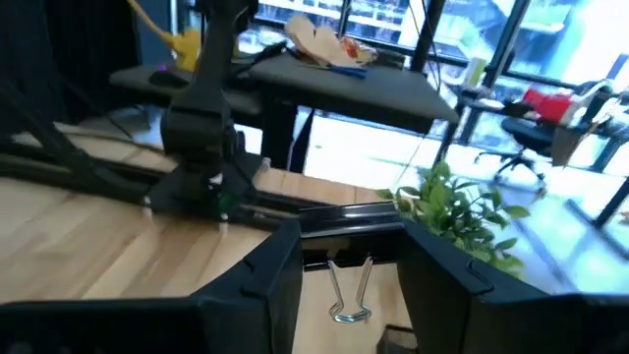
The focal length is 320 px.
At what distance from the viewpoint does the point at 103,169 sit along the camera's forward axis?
0.45m

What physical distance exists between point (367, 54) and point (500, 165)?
280.0 cm

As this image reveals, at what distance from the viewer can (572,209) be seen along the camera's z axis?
272.4 cm

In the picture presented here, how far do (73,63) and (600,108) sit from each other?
3474mm

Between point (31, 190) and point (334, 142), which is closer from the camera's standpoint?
point (31, 190)

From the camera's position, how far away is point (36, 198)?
1.391ft

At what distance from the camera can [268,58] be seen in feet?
2.60

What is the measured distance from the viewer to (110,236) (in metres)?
0.39

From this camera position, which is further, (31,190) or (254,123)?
(254,123)

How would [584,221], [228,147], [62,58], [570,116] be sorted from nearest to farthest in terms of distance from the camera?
[228,147] → [570,116] → [62,58] → [584,221]

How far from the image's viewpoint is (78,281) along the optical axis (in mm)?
329

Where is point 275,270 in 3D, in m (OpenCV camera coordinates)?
(-0.010, 0.020, 0.069)

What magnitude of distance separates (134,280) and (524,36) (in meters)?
3.60

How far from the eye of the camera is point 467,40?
3019 mm

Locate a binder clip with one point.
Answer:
(350, 294)

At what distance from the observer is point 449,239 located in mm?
329

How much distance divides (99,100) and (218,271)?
2.62m

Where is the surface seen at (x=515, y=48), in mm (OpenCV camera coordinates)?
(1826, -1213, 2984)
